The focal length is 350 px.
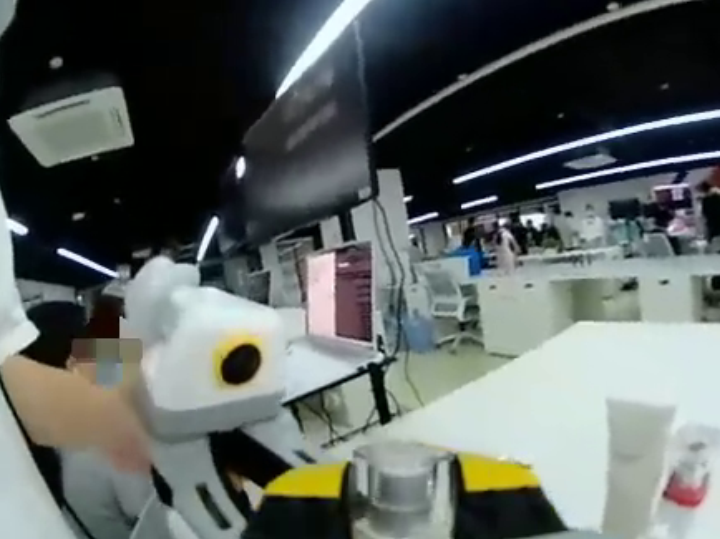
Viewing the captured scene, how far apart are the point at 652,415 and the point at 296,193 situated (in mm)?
716

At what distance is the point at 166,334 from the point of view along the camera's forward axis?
0.468 ft

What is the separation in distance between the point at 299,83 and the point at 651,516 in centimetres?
90.8

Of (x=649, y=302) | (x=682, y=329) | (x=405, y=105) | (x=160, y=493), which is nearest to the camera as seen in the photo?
(x=160, y=493)

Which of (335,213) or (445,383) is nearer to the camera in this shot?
(335,213)

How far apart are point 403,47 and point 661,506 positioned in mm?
3073

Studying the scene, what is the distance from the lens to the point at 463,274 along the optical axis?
11.827ft

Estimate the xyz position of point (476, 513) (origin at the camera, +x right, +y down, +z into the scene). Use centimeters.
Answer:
(2.8, 6.2, 6.9)

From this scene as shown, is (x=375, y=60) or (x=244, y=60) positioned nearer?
(x=244, y=60)

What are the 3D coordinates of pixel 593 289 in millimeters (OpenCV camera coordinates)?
(2153, 143, 2714)

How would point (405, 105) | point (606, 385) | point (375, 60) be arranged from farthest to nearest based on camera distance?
point (405, 105), point (375, 60), point (606, 385)

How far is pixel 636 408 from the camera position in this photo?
0.178m

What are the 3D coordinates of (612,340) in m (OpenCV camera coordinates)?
(0.722, 0.192, 0.792)

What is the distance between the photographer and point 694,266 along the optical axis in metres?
1.665

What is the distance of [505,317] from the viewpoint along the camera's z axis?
9.296 ft

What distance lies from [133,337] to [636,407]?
1.052ft

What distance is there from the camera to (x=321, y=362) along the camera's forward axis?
0.749 m

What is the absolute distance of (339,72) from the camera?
1.885 feet

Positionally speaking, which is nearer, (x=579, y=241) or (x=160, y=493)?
(x=160, y=493)

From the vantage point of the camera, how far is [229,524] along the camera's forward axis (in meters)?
0.107

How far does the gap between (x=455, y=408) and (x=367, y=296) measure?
0.298m

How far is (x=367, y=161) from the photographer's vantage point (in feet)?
1.756

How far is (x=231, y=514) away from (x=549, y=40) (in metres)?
3.121
